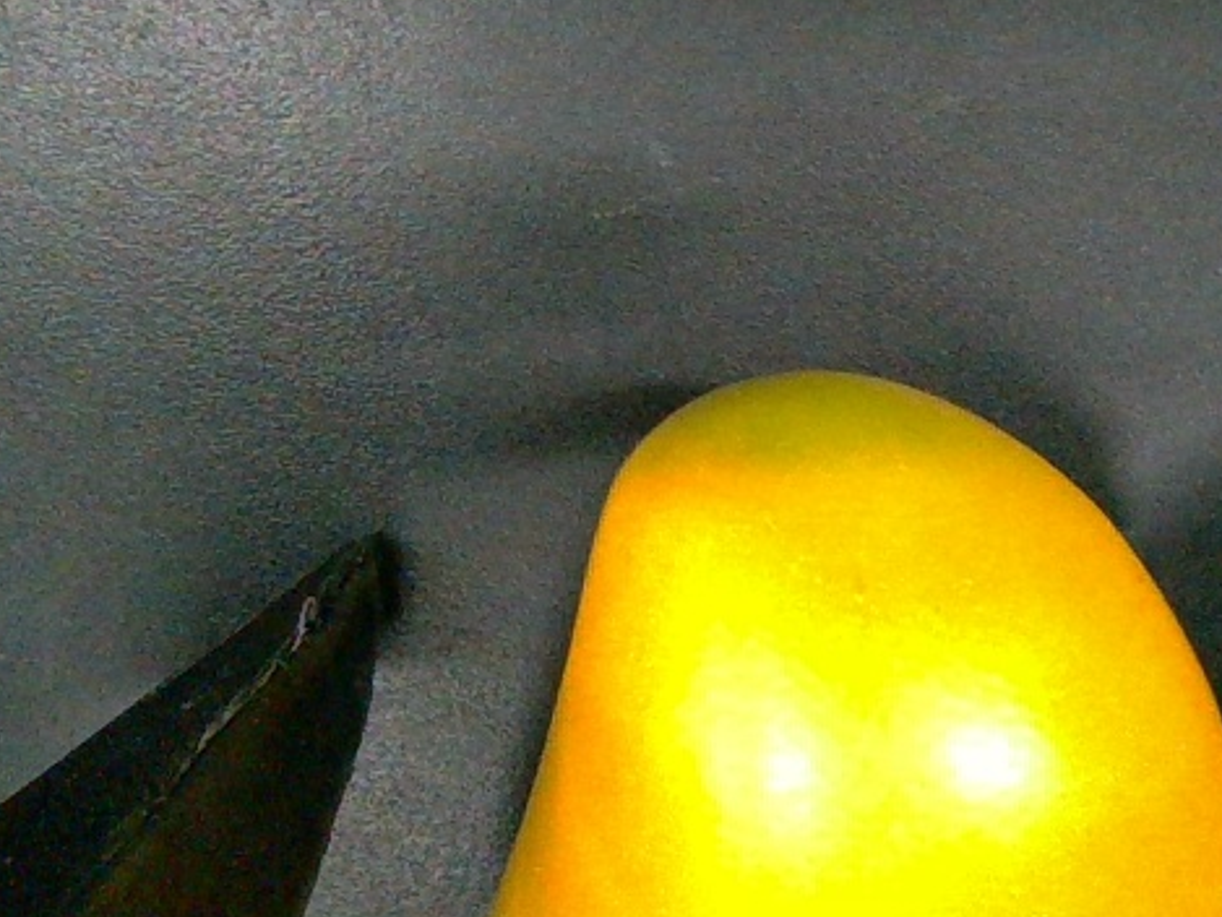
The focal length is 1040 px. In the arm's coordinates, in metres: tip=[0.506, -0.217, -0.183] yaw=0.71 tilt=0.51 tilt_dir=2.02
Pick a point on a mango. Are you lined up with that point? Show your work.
Mango: at (874, 738)
Spot straight below the gripper: (798, 588)
Offset right in the image ≈ -0.004 m
Offset up in the image ≈ 0.000 m
Image right, in the arm's axes = (cos(yaw), sin(yaw)) = (cos(0.71), sin(0.71)) = (0.758, 0.652)
Image up, in the arm's axes = (-sin(yaw), cos(yaw)) = (-0.652, 0.758)
Move = offset right × image right + offset up × image up = -0.004 × (0.758, 0.652) + 0.000 × (-0.652, 0.758) = (-0.003, -0.003) m
Target = tip + move = (0.506, -0.217) + (-0.003, -0.003) = (0.503, -0.220) m
Length of the move = √((-0.003)² + (-0.003)²) = 0.004 m
Lined up (within 0.02 m)? 0.004 < 0.02, so yes
